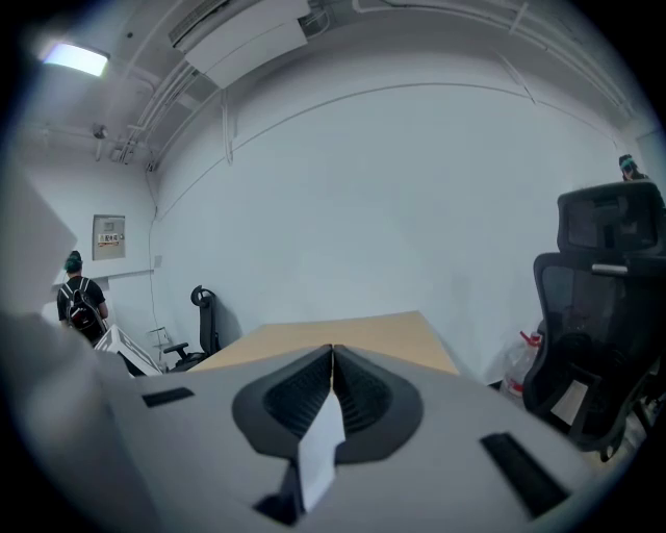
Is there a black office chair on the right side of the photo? Yes, there is.
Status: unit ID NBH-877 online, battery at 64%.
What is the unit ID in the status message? NBH-877
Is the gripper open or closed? Closed
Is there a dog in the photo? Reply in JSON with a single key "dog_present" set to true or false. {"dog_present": false}
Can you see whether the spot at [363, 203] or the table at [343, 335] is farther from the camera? The spot at [363, 203]
